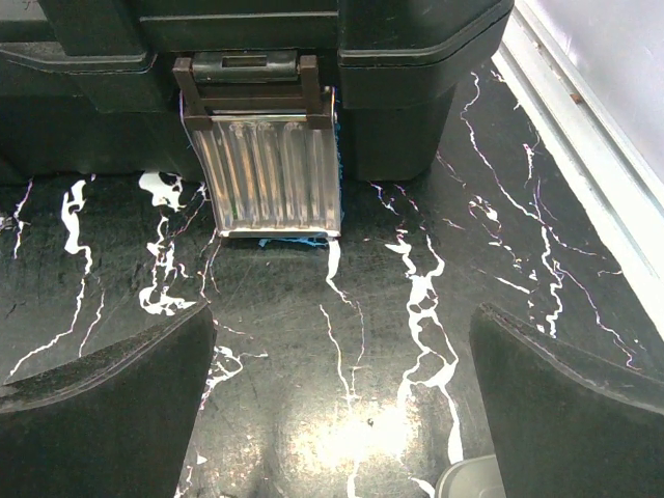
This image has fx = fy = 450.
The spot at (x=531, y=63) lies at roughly 35cm from the camera.
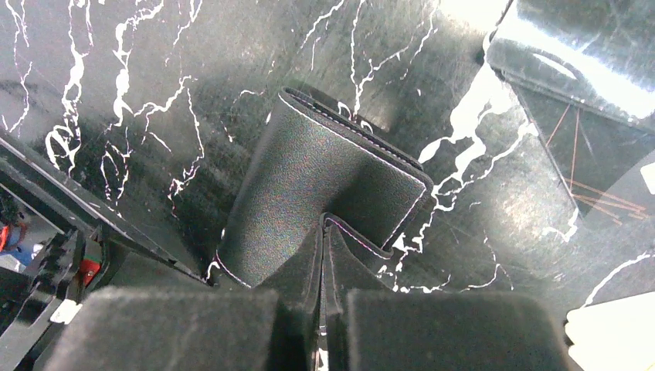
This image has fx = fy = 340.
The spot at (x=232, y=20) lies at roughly 15cm from the camera.
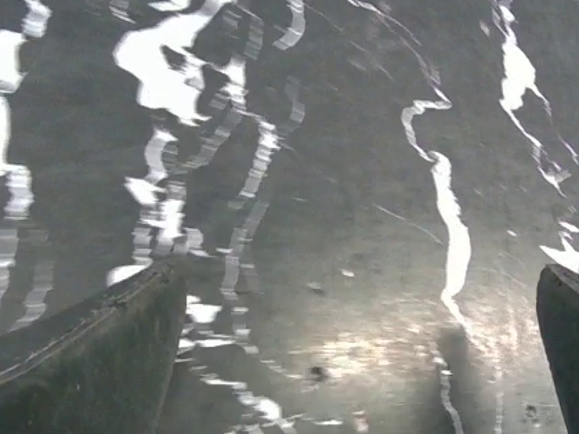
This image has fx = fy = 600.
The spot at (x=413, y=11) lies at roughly 22cm from the camera.
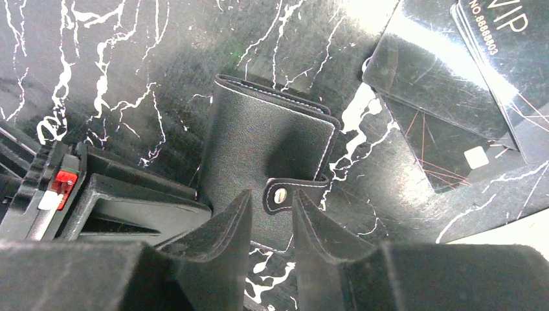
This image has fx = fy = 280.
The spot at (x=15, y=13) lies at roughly 21cm from the camera.
